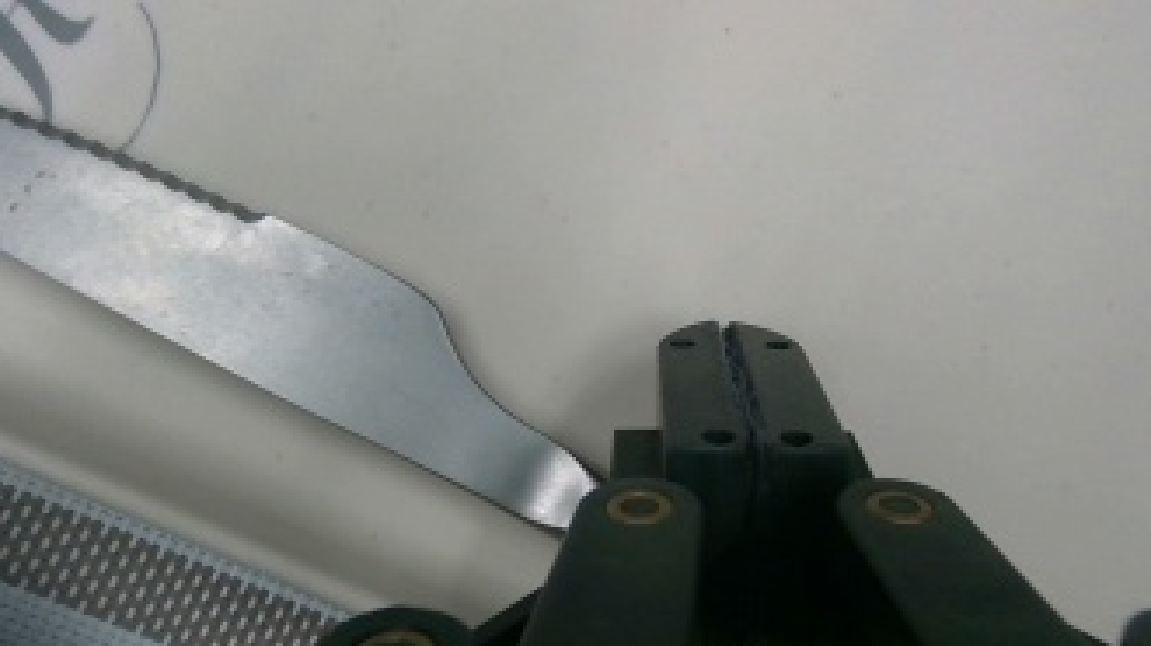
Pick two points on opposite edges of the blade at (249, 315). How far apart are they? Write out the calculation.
True size ≈ 2.0 cm
Endpoints: (224, 365), (293, 228)
Apparent size = √((293 − 224)² + (365 − 228)²) = 153 px
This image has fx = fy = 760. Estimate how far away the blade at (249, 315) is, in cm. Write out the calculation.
Depth = focal length × true size / apparent size = 760 × 2.0 / 153 = 9.9 cm
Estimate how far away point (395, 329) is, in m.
0.102
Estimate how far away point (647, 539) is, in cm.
7.0
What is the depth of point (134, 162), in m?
0.097
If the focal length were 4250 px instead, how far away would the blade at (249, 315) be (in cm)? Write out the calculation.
Depth = focal length × true size / apparent size = 4250 × 2.0 / 153 = 55.6 cm
